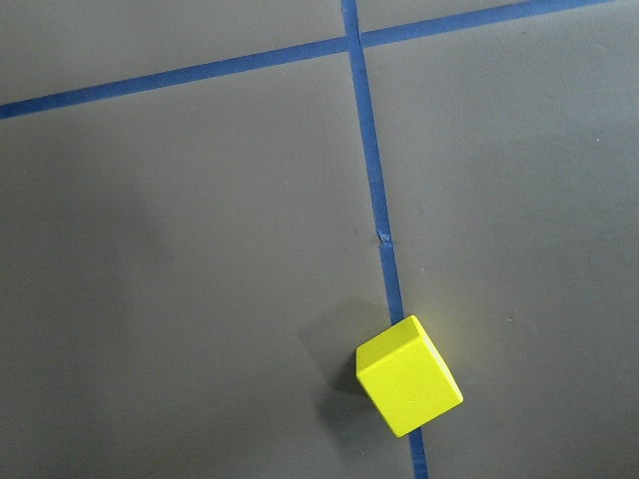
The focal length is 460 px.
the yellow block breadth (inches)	1.9
